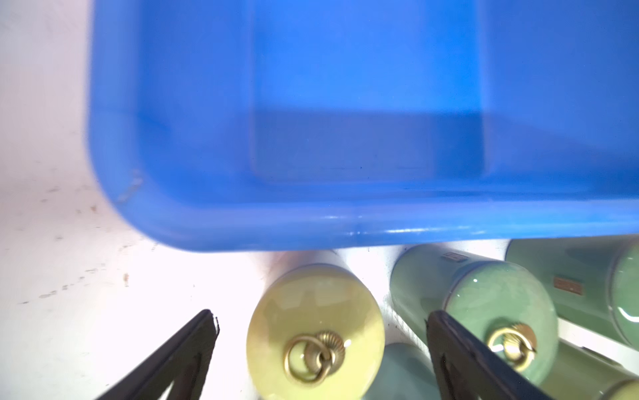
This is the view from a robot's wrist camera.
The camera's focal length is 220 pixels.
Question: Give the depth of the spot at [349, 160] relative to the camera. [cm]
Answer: Approximately 21.8 cm.

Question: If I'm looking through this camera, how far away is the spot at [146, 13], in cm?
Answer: The spot at [146, 13] sits about 9.7 cm away.

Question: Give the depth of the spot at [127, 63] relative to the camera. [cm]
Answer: Approximately 8.8 cm.

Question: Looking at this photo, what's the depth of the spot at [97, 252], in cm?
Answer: 19.1 cm.

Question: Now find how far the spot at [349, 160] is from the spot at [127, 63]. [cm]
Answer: Just about 16.8 cm.

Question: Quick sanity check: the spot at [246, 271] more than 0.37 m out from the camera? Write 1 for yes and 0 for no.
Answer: 0

